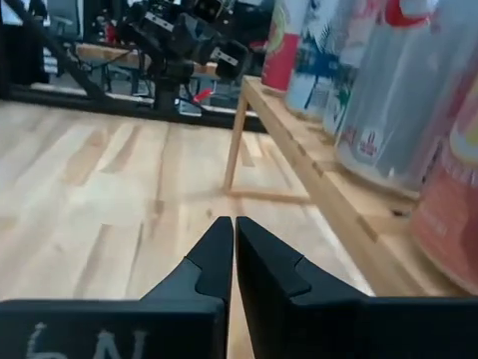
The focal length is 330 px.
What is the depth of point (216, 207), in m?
0.405
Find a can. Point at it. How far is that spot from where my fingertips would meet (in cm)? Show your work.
Where the fingertips would meet: pixel (240, 233), depth ≈ 10.9 cm
Can: pixel (426, 33), depth ≈ 13.5 cm
Ahead = object depth - fingertip depth = 13.5 - 10.9 = 2.6 cm
Right of the fingertips ≈ 8.1 cm
Down from the fingertips ≈ -7.9 cm
Distance = √(ahead² + right² + down²) = √(2.6² + 8.1² + (-7.9)²) = 11.6 cm
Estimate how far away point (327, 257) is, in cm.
34.6
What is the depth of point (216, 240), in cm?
8.4
